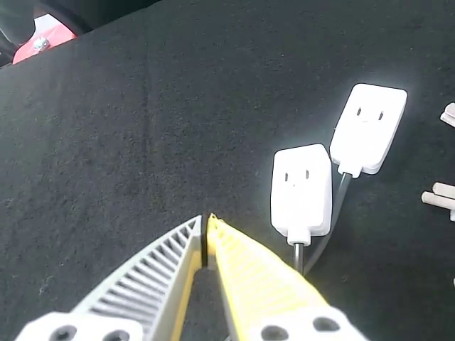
I'd like to know the width of the white plug at (301, 198). Use cm. Answer in JSON.

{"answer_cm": 3.2}

What is the longest dimension of the white plug at (301, 198)? Use cm. Answer in JSON.

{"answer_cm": 5.5}

Estimate the camera's range to the white plug at (301, 198). Use cm. Answer in JSON.

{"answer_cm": 17.4}

